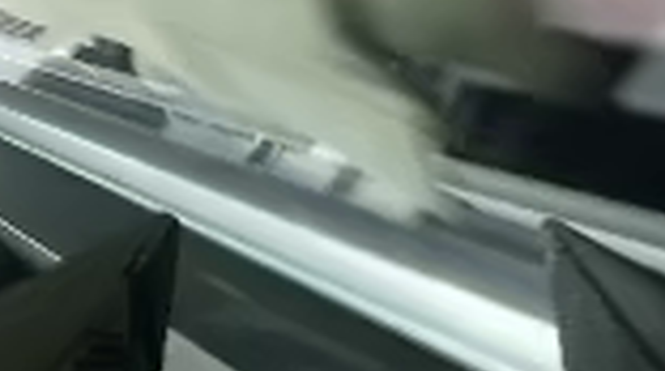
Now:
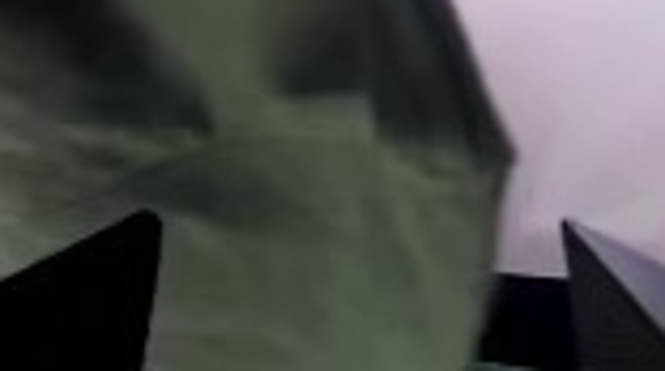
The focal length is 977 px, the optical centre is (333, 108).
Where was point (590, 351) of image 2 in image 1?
on the gripper
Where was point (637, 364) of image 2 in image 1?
on the gripper
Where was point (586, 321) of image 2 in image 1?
on the gripper
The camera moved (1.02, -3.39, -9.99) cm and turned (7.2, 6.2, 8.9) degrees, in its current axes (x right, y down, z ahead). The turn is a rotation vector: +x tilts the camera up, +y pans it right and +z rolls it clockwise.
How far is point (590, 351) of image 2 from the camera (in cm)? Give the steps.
Match in image 1: it moves with the camera, so can't triangulate
Depth by eye ≈ 15.3 cm
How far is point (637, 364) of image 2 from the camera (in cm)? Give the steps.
Match in image 1: it moves with the camera, so can't triangulate
Depth by eye ≈ 13.4 cm
